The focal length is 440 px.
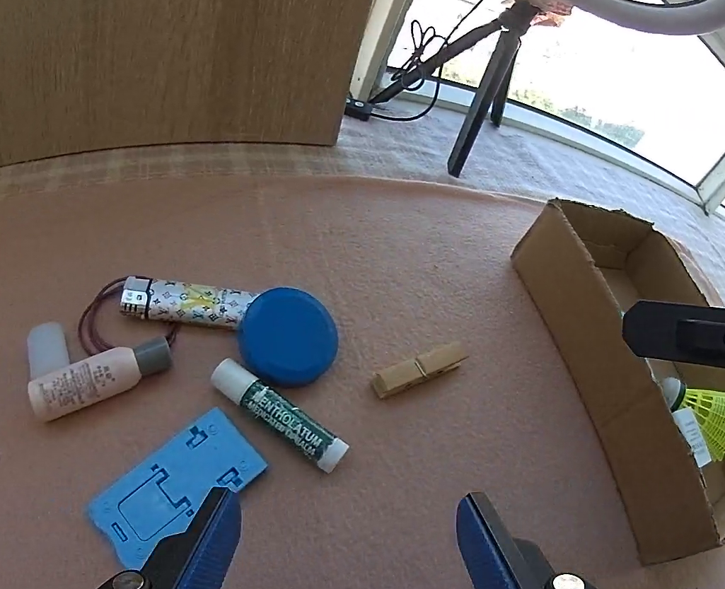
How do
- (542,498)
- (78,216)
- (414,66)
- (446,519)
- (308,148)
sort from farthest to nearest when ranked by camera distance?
(414,66), (308,148), (78,216), (542,498), (446,519)

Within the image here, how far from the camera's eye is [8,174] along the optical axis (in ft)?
0.824

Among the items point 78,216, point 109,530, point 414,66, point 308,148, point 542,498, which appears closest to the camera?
point 109,530

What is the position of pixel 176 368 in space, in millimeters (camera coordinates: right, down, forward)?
(-90, 34, 196)

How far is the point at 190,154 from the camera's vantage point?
1.020 feet

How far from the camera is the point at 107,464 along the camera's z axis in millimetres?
156

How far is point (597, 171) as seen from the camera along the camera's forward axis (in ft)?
1.906

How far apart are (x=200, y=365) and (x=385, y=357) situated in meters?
0.099

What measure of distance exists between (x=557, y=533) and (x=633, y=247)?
11.60 inches

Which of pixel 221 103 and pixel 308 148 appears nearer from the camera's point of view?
pixel 221 103

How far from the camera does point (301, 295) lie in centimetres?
21.9

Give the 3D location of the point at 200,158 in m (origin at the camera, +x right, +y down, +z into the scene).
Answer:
(-0.122, -0.110, 0.311)

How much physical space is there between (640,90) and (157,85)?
28.24 inches

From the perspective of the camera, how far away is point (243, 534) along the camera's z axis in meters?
0.156

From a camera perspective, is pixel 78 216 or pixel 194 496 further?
pixel 78 216

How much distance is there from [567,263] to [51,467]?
0.319 meters

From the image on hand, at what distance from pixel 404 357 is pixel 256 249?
11.0 cm

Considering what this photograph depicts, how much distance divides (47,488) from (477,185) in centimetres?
40.4

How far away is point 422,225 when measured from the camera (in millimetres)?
324

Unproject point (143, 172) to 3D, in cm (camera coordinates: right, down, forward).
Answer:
(-15.7, -9.6, 28.5)

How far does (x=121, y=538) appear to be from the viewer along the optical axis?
0.135 metres

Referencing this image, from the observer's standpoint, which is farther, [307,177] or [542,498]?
[307,177]

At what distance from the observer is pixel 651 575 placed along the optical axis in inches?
7.57
